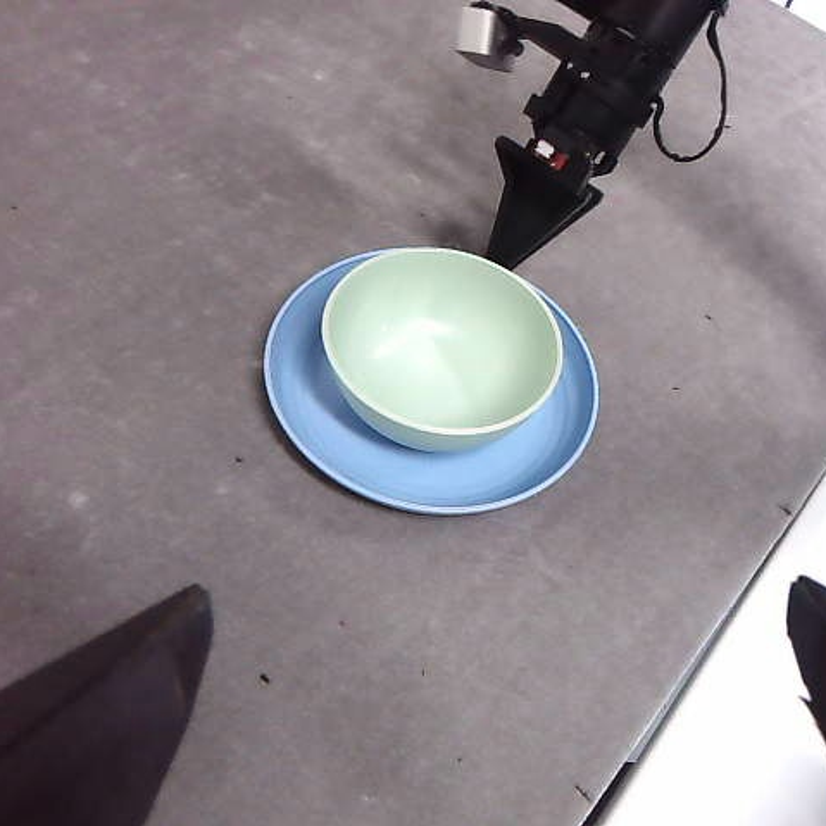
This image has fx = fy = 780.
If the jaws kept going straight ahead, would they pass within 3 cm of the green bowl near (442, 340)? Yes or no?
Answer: No.
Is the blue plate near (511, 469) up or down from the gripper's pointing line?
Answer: Go down.
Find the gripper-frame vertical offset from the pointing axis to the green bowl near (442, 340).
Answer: You'd move 6.0 cm down.
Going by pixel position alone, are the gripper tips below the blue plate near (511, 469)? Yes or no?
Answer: Yes.
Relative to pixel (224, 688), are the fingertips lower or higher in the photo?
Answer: In the photo, the fingertips appear higher than pixel (224, 688).
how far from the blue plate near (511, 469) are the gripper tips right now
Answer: It's 33.4 cm.
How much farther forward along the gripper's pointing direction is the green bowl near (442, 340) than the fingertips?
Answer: About 38.4 cm along the axis.
